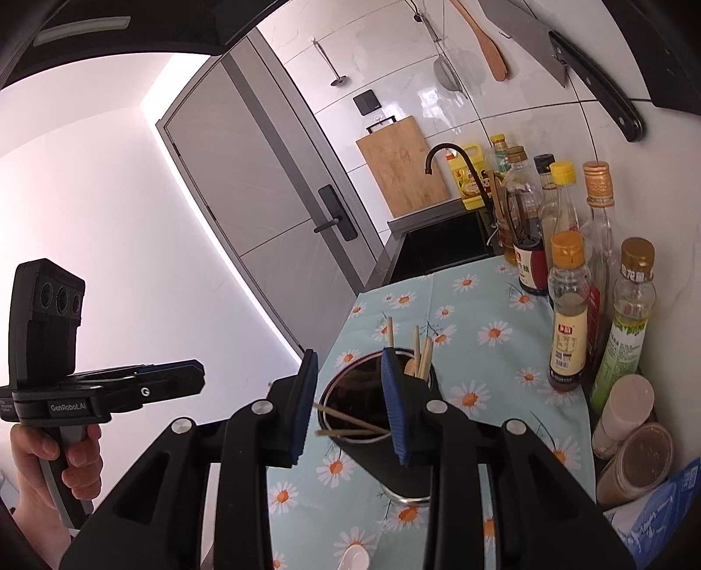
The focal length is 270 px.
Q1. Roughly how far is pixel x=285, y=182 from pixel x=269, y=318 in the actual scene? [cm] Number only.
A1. 94.4

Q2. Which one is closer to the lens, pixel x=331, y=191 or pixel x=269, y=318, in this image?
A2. pixel x=331, y=191

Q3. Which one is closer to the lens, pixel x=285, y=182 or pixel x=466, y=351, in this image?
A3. pixel x=466, y=351

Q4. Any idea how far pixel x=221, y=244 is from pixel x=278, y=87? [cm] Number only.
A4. 99.7

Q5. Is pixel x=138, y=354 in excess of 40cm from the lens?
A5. Yep

